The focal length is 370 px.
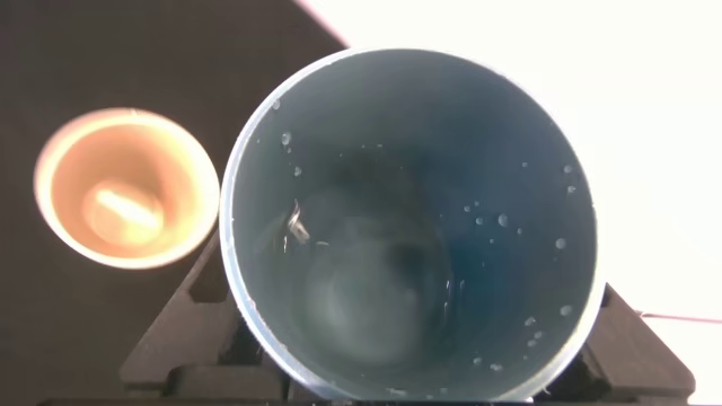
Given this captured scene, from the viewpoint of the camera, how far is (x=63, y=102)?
10.13 inches

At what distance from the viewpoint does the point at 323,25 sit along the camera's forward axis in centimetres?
40.8

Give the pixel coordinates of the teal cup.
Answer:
(412,226)

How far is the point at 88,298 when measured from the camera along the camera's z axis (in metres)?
0.252

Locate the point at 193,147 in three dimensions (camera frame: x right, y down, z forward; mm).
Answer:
(-94, -34, 209)

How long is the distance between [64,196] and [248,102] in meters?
0.181

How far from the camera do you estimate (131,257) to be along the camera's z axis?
0.652ft

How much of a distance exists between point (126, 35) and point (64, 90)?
0.065 metres

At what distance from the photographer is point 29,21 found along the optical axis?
252 millimetres

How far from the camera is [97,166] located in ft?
0.748

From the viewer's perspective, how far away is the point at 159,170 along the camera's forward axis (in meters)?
0.254

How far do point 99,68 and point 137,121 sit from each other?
126mm

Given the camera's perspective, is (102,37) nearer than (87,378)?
No

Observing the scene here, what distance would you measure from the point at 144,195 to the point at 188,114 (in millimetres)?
79

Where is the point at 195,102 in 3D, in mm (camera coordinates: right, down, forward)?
(-139, -90, 311)

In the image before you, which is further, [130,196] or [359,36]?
[359,36]

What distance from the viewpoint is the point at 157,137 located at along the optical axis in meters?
0.210
